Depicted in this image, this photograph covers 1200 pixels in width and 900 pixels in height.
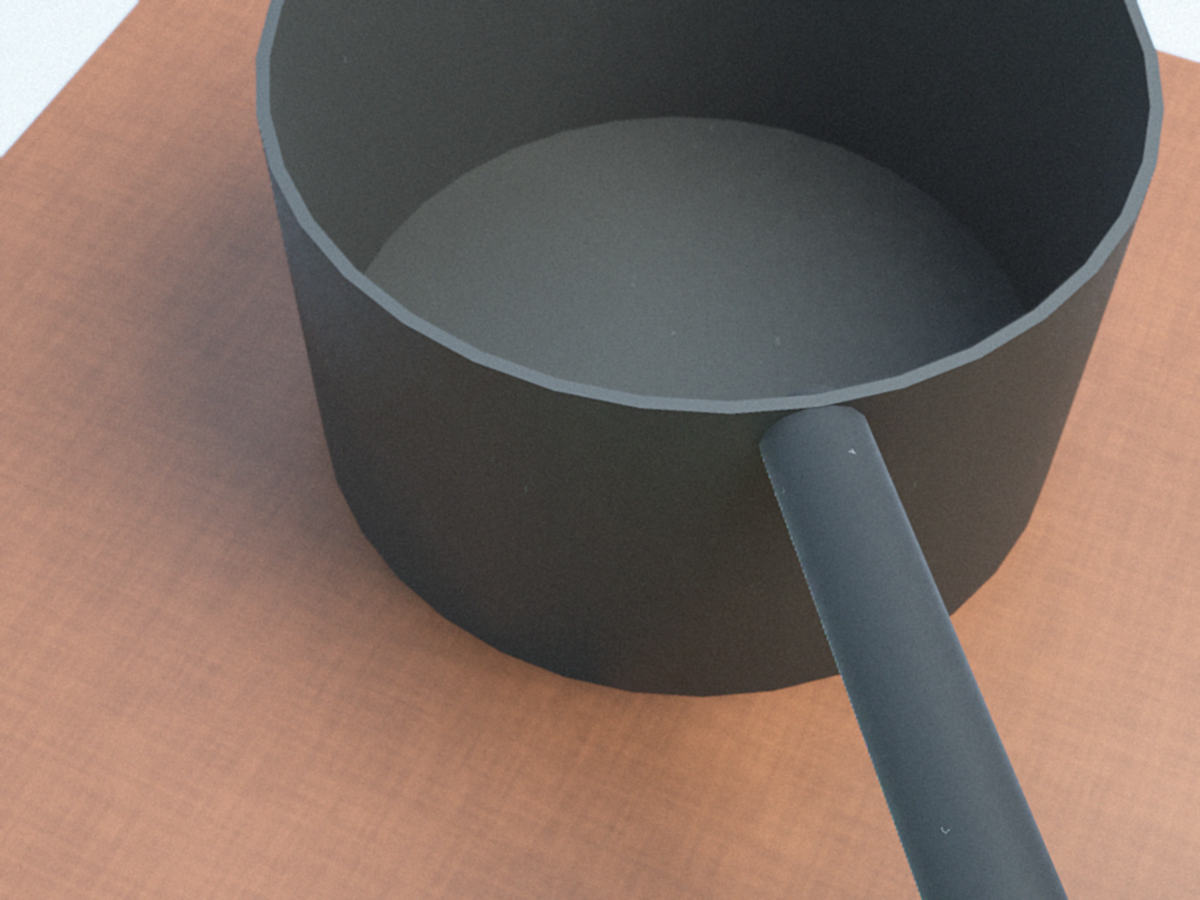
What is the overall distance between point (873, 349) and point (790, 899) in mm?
158

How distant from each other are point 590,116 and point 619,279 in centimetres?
6.0

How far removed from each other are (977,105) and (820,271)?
2.41 inches

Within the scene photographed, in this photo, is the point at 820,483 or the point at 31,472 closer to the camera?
the point at 820,483

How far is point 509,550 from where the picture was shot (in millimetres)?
463

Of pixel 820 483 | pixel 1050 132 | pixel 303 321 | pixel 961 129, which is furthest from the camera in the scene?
pixel 961 129

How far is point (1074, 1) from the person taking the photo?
0.497 metres

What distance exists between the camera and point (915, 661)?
0.356m

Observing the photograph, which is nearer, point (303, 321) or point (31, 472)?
point (303, 321)

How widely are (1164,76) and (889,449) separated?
254 mm

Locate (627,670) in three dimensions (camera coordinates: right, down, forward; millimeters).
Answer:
(6, 52, 490)

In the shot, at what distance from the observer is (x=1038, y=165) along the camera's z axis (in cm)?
53.7

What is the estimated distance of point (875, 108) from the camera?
58.2 centimetres

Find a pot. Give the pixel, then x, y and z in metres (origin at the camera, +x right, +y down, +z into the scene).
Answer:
(718, 279), at (0.032, -0.047, 0.570)

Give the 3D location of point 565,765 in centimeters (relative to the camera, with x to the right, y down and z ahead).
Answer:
(-0.8, 7.4, 48.6)

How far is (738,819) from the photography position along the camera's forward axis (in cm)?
47.8

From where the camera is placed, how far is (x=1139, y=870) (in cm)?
47.1

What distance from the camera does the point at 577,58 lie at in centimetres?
58.3
